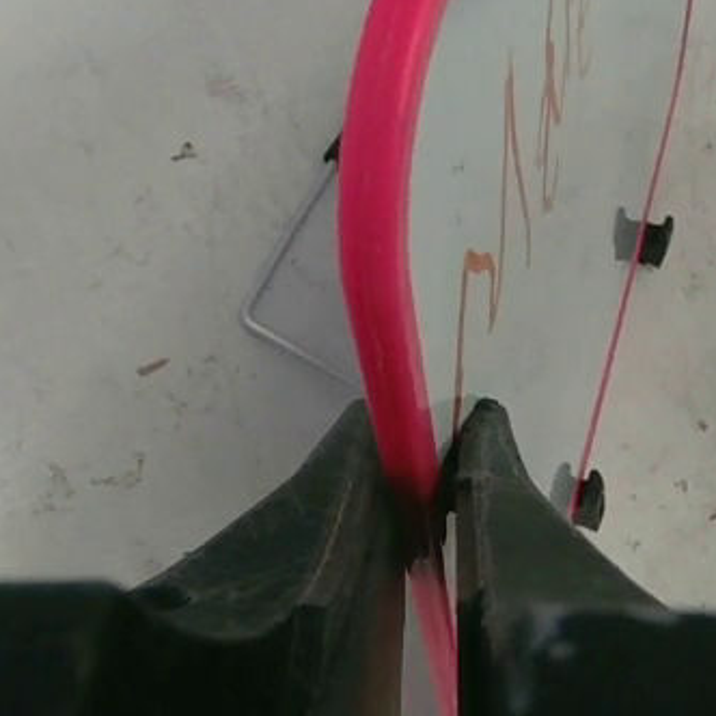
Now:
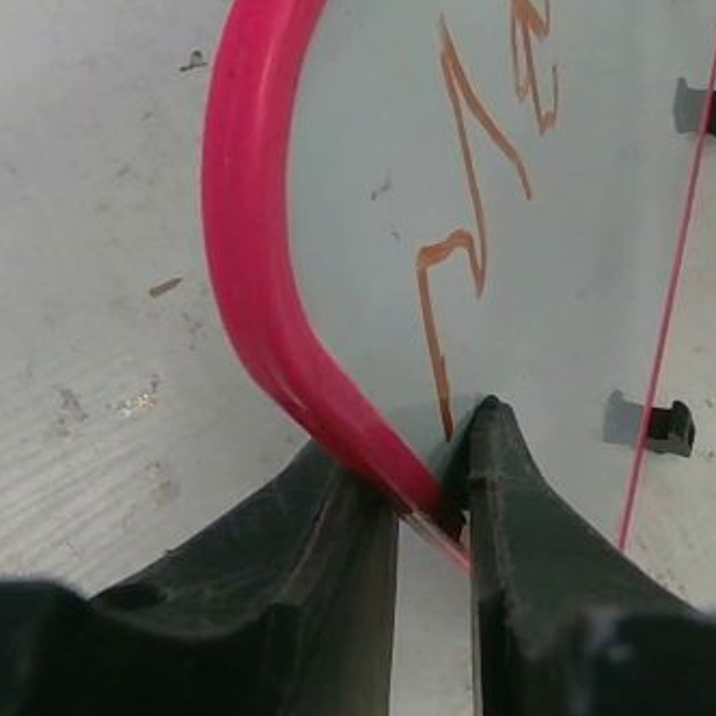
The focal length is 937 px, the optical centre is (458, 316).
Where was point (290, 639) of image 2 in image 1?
on the gripper
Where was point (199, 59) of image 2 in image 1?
[190, 150]
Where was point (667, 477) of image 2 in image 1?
hidden
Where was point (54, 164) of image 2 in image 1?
[50, 241]
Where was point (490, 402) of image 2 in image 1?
on the gripper
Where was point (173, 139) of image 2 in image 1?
[164, 224]
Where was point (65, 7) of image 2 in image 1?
[65, 90]
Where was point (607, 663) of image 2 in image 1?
on the gripper
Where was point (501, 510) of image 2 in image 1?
on the gripper
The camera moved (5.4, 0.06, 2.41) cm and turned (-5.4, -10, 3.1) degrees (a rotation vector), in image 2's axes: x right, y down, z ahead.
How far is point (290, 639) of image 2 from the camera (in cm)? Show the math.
In image 1: it moves with the camera, so can't triangulate
Depth ~ 6.4 cm
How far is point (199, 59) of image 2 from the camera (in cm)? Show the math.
In image 1: (190, 150)
Lens distortion: small
Without the rotation = (190, 150) rotated by (5.4, 10, -3.1) degrees = (346, 75)
Shift in x = 346 - 199 = 147 px
Pixels from centre = 346 - 458 = -112 px
Depth = (focal length * move right - pixels from centre * move ahead) / shift = (937 * 5.4 - (-112) * 2.41) / 147 = (5059.8 - (-269.92)) / 147 = 5329.72 / 147 = 36.3 cm
